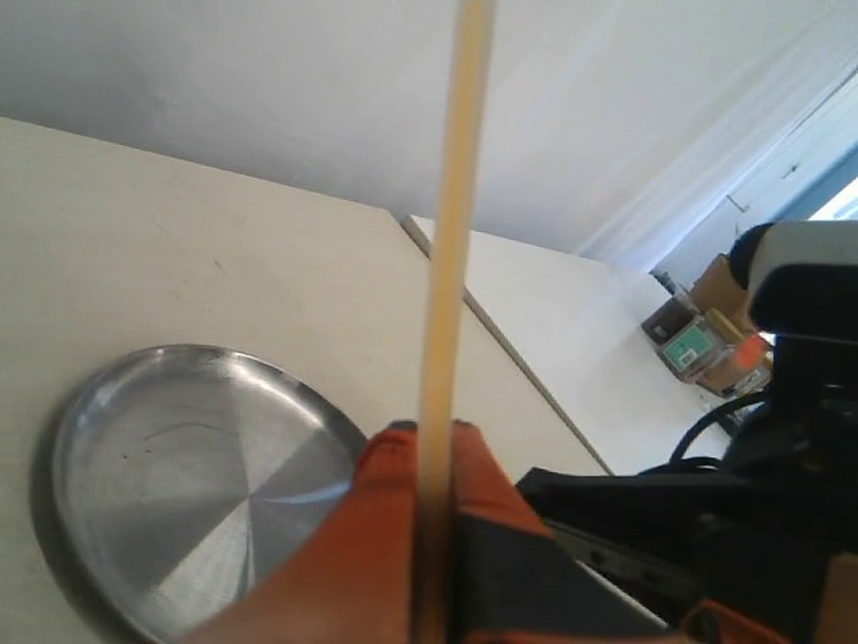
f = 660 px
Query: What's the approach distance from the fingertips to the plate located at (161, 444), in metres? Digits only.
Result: 0.275
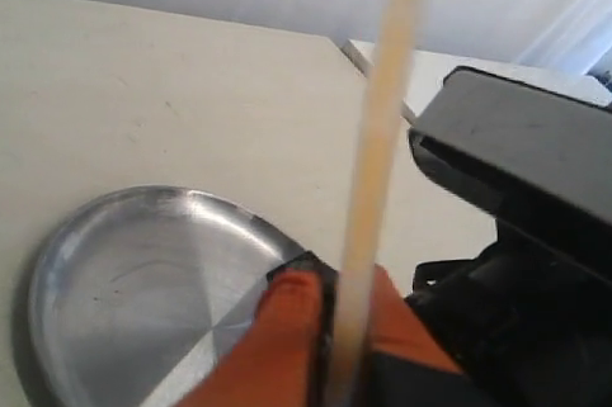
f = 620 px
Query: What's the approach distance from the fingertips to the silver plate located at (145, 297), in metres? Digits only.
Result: 0.277
